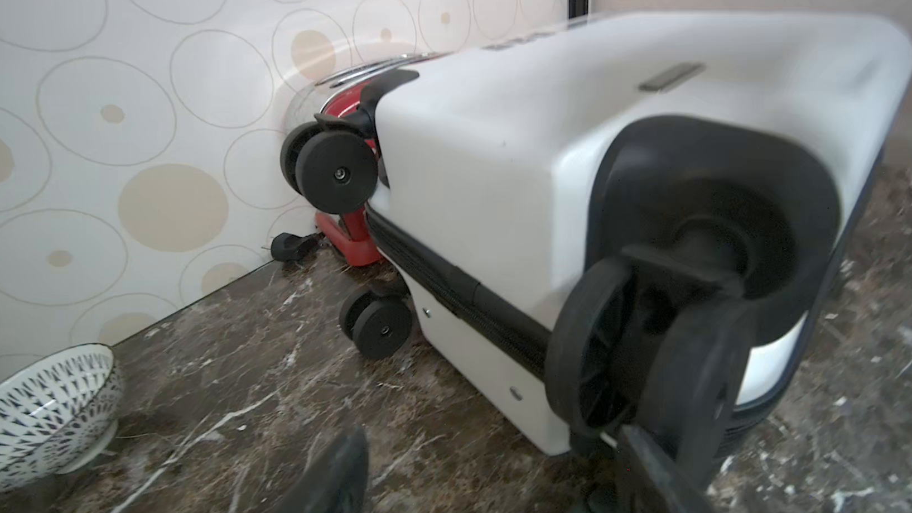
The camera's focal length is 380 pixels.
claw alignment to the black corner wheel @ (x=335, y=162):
11.1 cm left / 0.9 cm up
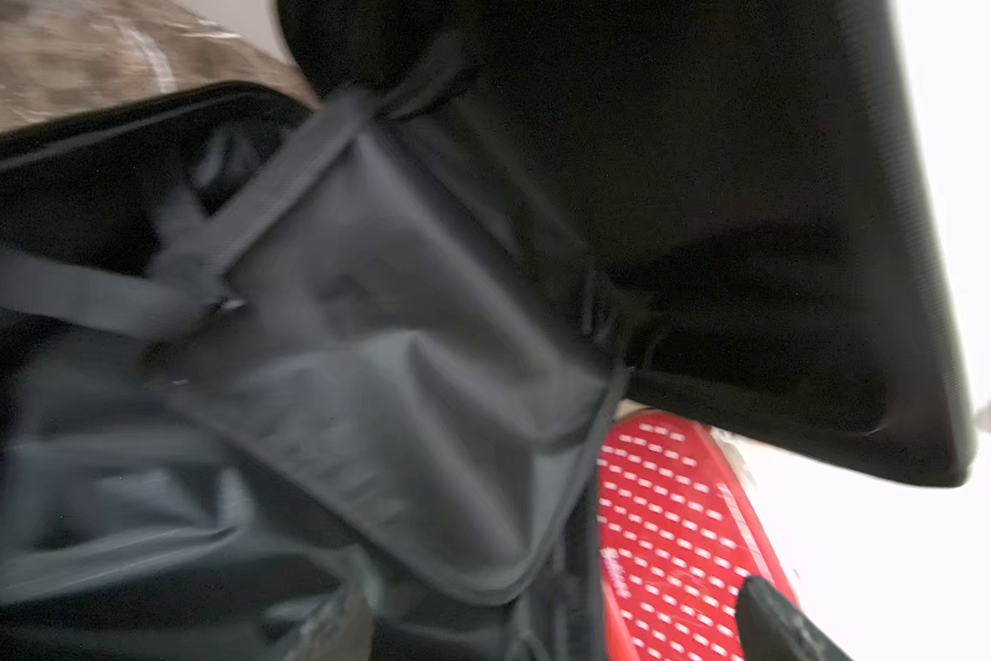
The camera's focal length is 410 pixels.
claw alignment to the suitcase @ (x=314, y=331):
13.0 cm left / 0.4 cm up
